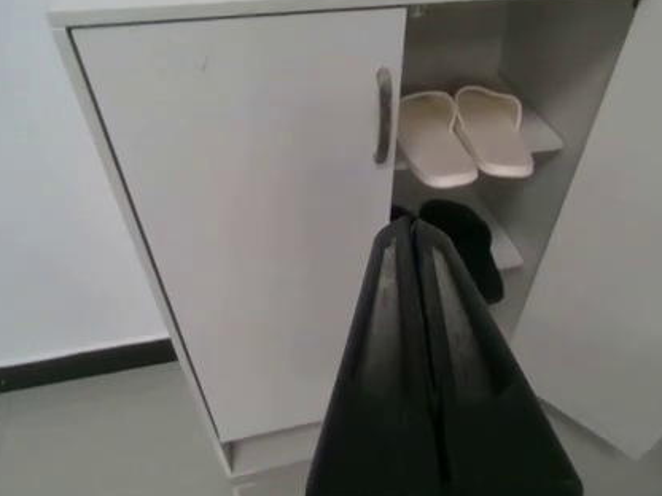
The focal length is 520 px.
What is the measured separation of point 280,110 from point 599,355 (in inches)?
21.95

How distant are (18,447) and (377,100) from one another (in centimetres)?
89.8

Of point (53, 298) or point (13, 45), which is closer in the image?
point (13, 45)

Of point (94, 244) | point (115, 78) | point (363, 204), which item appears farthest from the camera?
point (94, 244)

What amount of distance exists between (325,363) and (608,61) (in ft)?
1.608

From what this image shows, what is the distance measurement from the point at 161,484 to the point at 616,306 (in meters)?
0.768

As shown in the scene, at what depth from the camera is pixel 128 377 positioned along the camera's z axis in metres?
1.034

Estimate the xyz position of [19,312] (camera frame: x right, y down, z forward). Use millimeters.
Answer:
(-515, 107, 910)

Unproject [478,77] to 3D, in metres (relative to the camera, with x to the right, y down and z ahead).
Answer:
(0.219, -0.254, 0.770)

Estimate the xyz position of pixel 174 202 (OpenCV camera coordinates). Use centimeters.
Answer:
(-13.7, -4.0, 47.6)

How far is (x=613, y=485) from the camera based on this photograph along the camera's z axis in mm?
883

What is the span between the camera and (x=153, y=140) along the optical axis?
431 millimetres

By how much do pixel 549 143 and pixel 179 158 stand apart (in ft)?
1.439

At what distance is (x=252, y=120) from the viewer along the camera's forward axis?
43.9 centimetres

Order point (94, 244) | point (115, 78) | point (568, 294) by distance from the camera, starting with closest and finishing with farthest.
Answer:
point (115, 78) → point (568, 294) → point (94, 244)

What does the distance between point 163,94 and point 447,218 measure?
0.499 meters

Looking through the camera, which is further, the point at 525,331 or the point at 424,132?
the point at 525,331

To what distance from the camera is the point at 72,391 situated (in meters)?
1.016

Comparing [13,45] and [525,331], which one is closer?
[13,45]

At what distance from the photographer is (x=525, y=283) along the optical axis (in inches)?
30.12

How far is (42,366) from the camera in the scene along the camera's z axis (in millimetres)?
992

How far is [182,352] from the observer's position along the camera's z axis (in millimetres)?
615

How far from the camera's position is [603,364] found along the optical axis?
2.314ft
